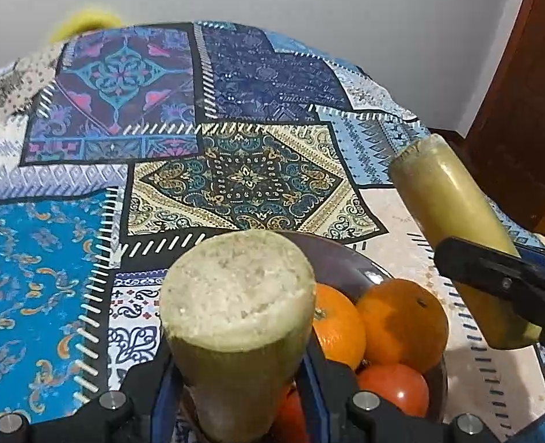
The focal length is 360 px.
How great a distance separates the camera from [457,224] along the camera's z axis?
146 millimetres

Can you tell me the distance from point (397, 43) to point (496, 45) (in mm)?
804

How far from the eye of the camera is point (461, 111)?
6.566 ft

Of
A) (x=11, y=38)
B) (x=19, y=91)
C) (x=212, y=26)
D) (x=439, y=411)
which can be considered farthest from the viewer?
(x=11, y=38)

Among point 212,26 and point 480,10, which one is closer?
point 212,26

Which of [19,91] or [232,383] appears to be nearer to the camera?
[232,383]

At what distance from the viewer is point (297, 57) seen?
533mm

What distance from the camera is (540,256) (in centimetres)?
14.9

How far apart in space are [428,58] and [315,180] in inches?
66.83

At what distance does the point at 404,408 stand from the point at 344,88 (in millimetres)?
455

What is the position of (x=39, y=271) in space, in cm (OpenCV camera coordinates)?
(-16.9, 3.4, 21.6)

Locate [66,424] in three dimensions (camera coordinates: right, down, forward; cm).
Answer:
(-4.5, 4.5, 5.9)

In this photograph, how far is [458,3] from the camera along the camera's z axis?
4.613ft

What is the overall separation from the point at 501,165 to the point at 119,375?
7.289 ft

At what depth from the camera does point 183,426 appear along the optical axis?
0.513 feet

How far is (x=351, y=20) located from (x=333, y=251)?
1.434 metres

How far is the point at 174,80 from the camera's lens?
408 mm

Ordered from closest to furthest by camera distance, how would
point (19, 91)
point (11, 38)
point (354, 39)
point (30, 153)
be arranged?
point (30, 153)
point (19, 91)
point (11, 38)
point (354, 39)

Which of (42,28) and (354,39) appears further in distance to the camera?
(354,39)

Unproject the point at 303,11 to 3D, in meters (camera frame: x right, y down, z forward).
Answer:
(0.139, -0.853, 1.250)

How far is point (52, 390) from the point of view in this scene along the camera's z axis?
0.148 m

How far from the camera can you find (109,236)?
10.16 inches

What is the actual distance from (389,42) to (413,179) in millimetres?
1651
